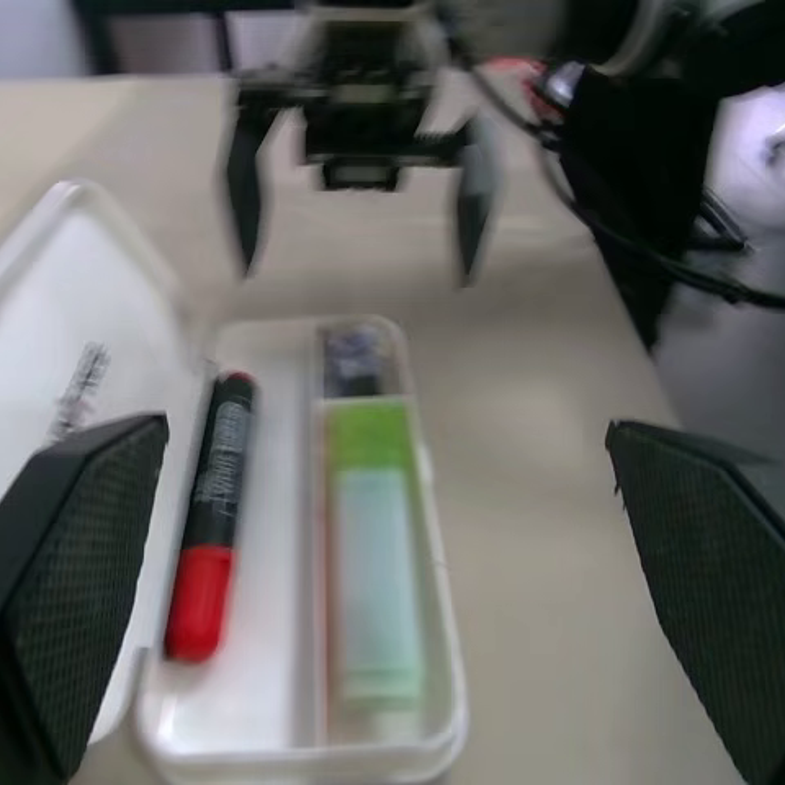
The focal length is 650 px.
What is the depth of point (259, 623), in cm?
21.0
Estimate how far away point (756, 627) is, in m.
0.066
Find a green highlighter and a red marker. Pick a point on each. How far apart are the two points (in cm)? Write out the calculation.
Green highlighter: pixel (376, 636), depth: about 19.9 cm
Red marker: pixel (192, 633), depth: about 19.8 cm
Offset across the image: about 5.7 cm
Depth offset = 19.9 - 19.8 = 0.1 cm
Distance = sqrt(offset across the image^2 + depth offset^2) = sqrt(5.7^2 + 0.1^2) = 5.7 cm
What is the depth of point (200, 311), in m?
0.340
